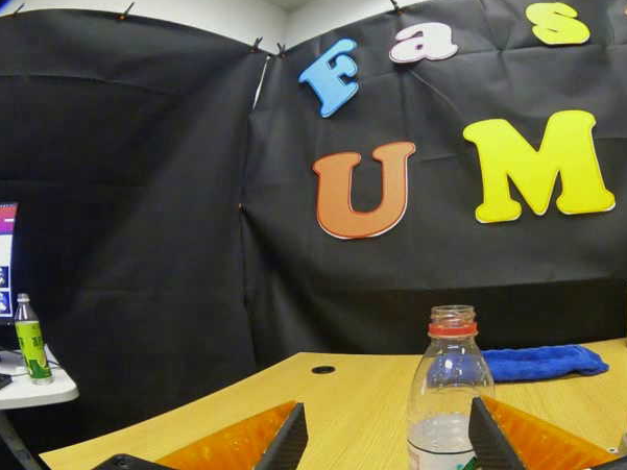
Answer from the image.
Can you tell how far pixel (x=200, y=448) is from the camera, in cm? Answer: Roughly 9.1 cm
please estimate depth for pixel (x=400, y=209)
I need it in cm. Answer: Roughly 74.2 cm
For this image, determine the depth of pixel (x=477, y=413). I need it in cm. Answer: Roughly 10.8 cm
